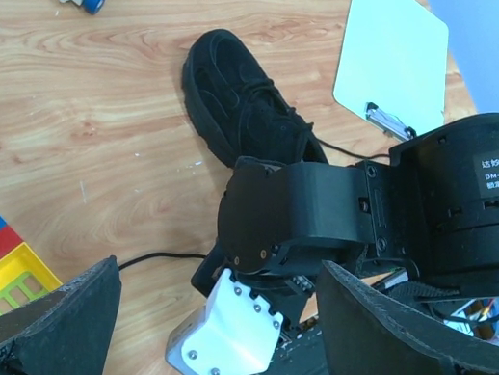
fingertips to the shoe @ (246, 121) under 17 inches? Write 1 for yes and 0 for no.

1

